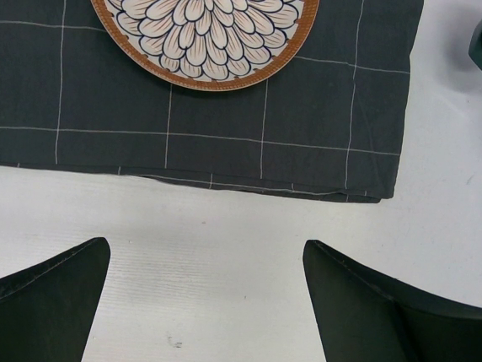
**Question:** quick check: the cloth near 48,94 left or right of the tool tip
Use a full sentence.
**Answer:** To grasp the cloth near 48,94, the jaws have to slide left.

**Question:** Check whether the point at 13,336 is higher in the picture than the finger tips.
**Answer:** No.

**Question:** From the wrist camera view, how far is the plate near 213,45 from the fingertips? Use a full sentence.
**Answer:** The straight-line distance between the gripper tips and the plate is 23.1 cm.

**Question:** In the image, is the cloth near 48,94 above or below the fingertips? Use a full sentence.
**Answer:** In the image, the cloth near 48,94 is above the fingertips.

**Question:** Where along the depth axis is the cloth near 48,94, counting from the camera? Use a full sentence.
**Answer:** Looking through the camera, the cloth near 48,94 is about 28.6 cm away.

